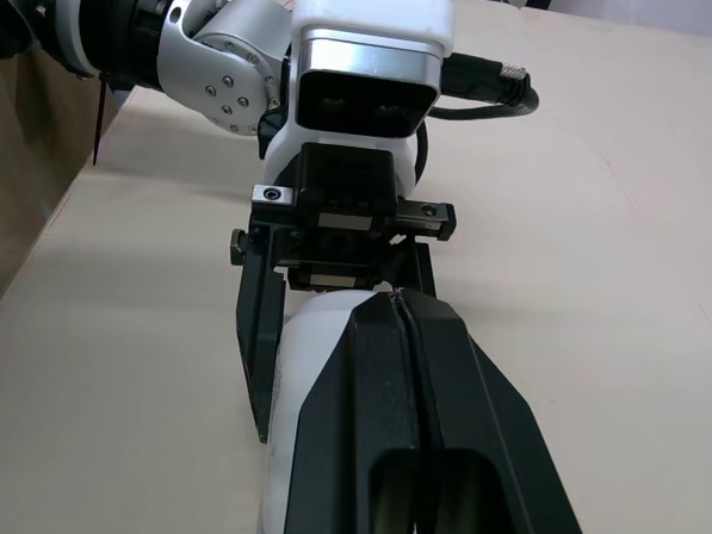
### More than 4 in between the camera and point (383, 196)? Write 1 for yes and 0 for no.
1

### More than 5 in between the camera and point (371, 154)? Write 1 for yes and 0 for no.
1

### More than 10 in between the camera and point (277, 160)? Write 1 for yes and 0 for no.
0

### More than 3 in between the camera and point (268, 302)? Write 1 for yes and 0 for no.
1

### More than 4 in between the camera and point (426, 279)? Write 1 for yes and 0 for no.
1

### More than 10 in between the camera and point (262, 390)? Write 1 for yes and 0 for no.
0

